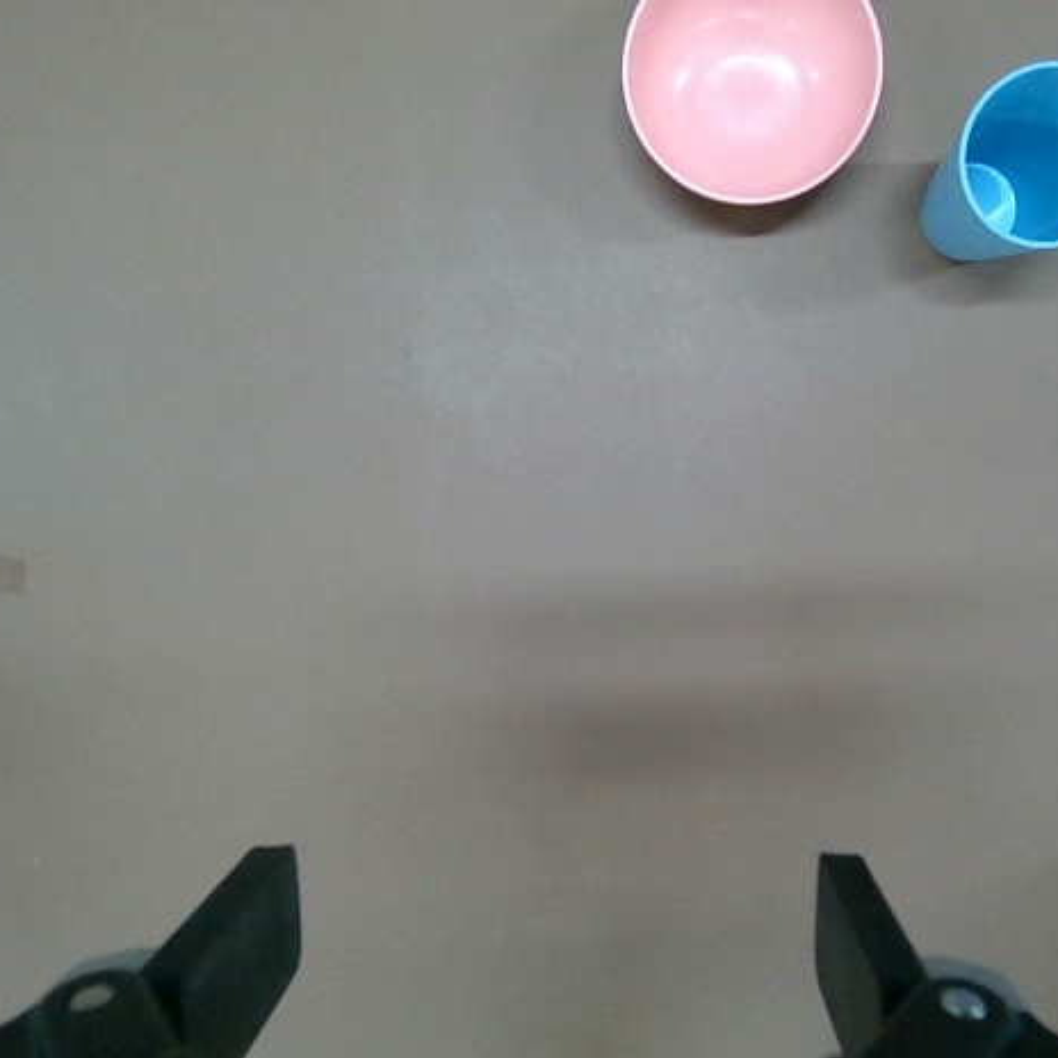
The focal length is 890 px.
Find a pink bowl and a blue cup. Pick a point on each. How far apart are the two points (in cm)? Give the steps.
Pink bowl: pixel (753, 94), depth: about 49.1 cm
Blue cup: pixel (1040, 156), depth: about 46.1 cm
Difference across the image: about 15.5 cm
Depth difference = 49.1 - 46.1 = 3.0 cm
Total distance = sqrt(difference across the image^2 + depth difference^2) = sqrt(15.5^2 + 3.0^2) = 15.8 cm
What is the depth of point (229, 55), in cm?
51.0
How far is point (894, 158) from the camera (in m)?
0.50
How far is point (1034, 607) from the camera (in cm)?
53.5
